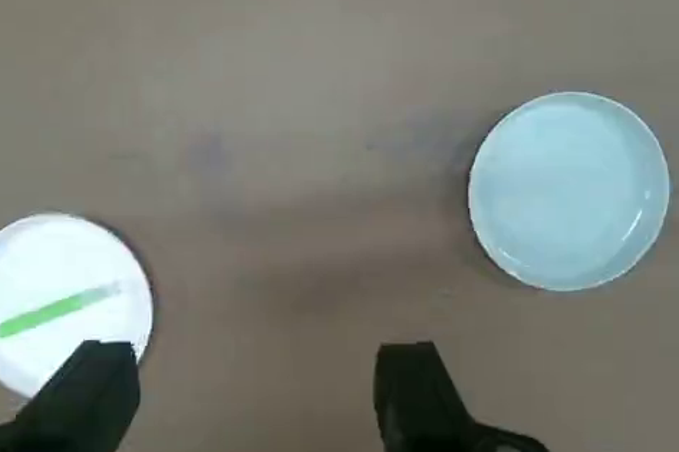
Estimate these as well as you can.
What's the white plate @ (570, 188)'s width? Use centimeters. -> Around 18 centimeters across.
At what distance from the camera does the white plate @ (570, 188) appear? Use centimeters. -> 52 centimeters or so.
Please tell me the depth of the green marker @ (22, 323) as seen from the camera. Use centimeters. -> Close to 54 centimeters.
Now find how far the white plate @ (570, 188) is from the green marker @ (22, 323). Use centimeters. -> Best guess: 55 centimeters.
